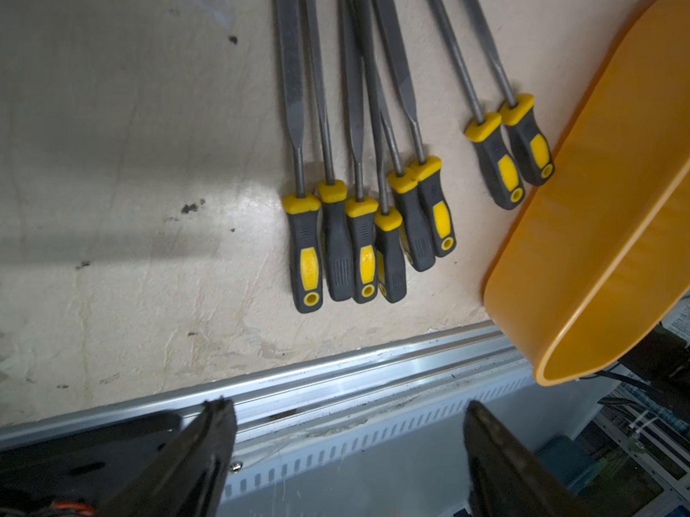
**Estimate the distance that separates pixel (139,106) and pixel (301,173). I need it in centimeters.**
They're about 5.9cm apart.

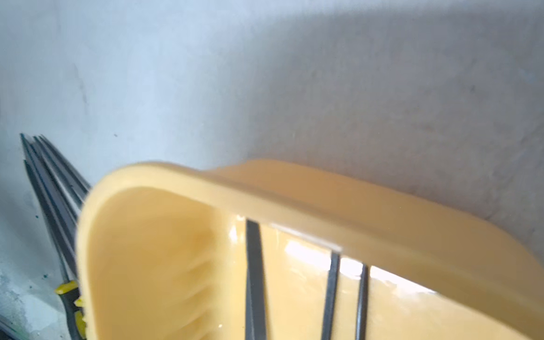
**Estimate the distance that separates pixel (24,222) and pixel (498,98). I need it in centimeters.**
They're about 36.6cm apart.

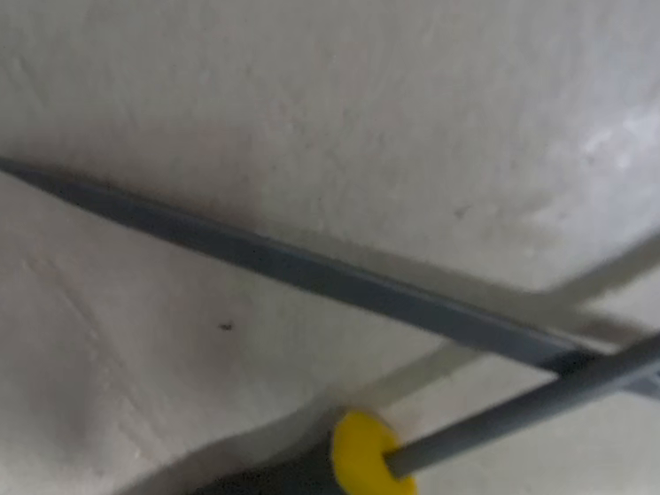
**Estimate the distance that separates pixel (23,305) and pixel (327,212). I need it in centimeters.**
They're about 4.8cm apart.

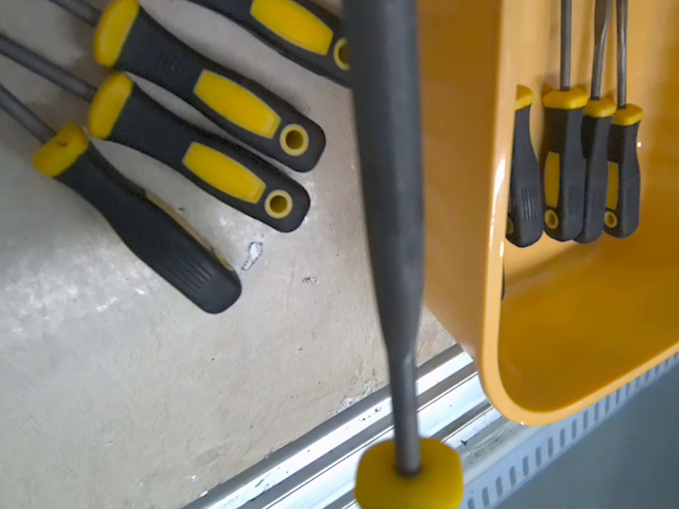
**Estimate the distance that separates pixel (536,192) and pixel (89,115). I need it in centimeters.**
They're about 15.1cm apart.

